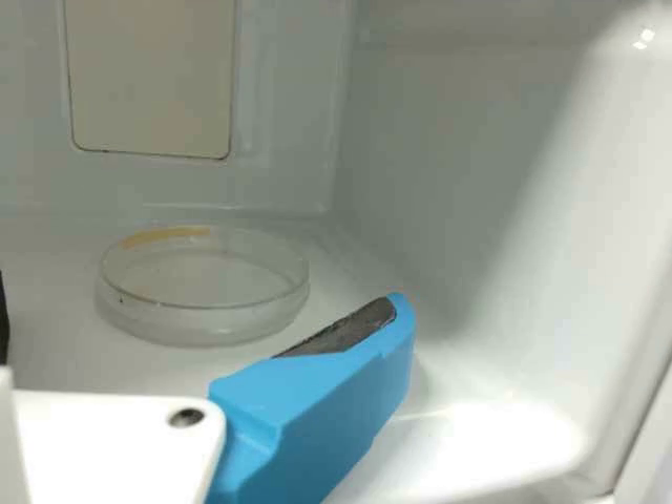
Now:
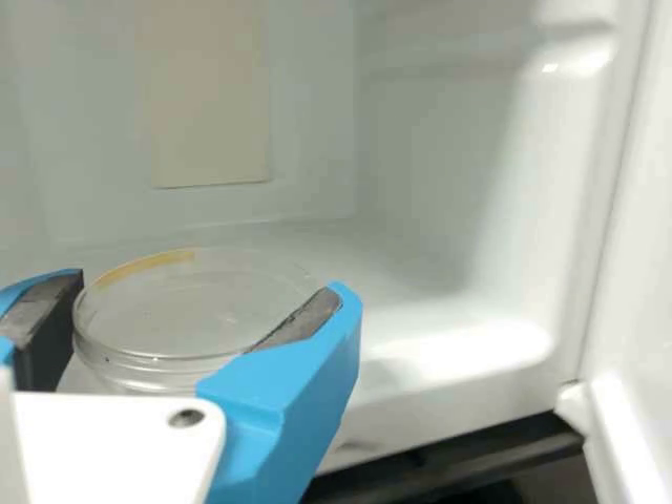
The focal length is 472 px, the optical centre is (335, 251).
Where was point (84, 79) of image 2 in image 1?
out of view
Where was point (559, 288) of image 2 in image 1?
[611, 374]
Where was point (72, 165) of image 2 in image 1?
out of view
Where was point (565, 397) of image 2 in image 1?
out of view
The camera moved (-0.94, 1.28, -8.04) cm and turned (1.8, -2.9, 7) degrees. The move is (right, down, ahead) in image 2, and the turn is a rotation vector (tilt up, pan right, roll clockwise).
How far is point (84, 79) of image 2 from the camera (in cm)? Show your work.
Same point in image 1: out of view, so can't triangulate
Depth ≈ 35.4 cm
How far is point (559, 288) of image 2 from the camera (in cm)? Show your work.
Same point in image 1: (611, 374)
Lens distortion: small
Without the rotation = (611, 374) rotated by (-1.8, 2.9, -7) degrees = (661, 357)
Disparity in x = 661 − 559 = 102 px
Pixels from centre = 661 − 335 = 326 px
Depth = (focal length × move right − pixels from centre × move ahead) / disparity = (472 × (-0.94) − 326 × (-8.04)) / 102 = (-443.68 − (-2621.04)) / 102 = 2177.36 / 102 = 21.3 cm
